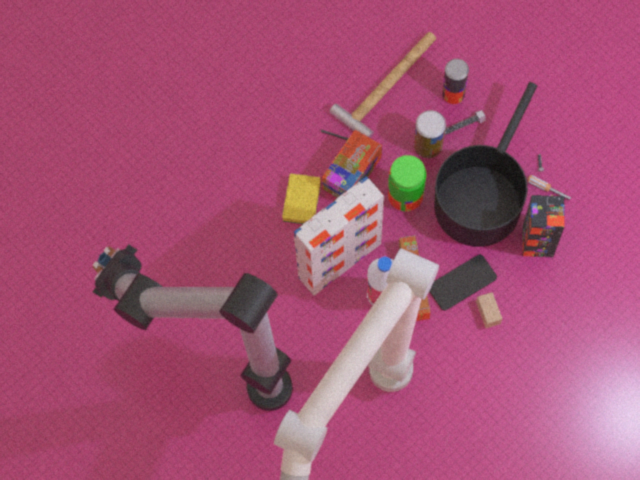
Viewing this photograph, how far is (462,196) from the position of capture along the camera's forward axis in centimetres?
338.3

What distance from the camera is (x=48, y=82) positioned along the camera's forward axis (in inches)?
138.09

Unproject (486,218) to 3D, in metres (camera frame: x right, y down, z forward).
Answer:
(0.371, -0.048, 3.364)

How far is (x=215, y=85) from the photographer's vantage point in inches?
137.64

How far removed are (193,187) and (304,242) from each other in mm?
456

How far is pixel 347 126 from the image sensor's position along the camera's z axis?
11.299 feet

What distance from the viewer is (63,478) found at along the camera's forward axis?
3.184 meters

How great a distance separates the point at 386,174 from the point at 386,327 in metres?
0.665

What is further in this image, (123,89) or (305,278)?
(123,89)

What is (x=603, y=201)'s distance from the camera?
337.7 centimetres

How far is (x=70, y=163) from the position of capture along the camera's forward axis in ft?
11.270

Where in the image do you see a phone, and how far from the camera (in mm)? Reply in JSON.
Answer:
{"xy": [462, 282], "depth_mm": 3308}

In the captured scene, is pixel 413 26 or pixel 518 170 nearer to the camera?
pixel 518 170

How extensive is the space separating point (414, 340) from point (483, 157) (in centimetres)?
44.0

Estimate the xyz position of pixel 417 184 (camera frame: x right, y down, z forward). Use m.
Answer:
(0.210, -0.119, 3.248)

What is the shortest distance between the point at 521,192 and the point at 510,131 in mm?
139

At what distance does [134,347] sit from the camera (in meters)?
3.281
